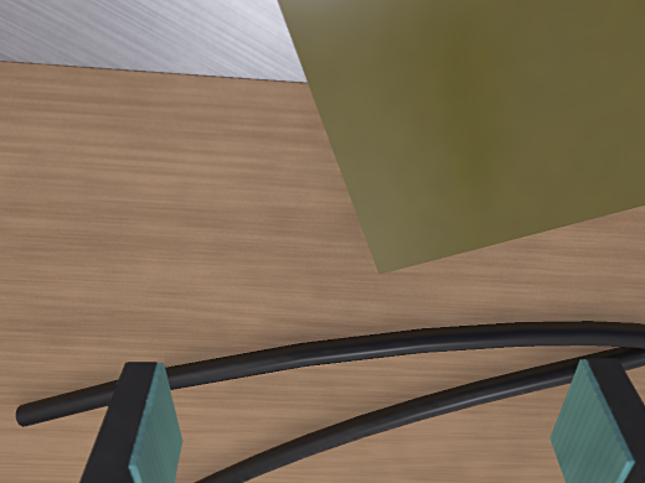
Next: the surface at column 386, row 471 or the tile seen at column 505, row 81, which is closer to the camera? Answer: tile seen at column 505, row 81
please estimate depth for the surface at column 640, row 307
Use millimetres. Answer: 163
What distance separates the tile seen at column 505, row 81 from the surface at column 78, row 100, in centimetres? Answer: 8.5
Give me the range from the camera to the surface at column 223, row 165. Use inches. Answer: 5.1
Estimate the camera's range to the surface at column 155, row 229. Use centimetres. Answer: 14.1
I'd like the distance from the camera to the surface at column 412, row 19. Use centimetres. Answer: 10.6
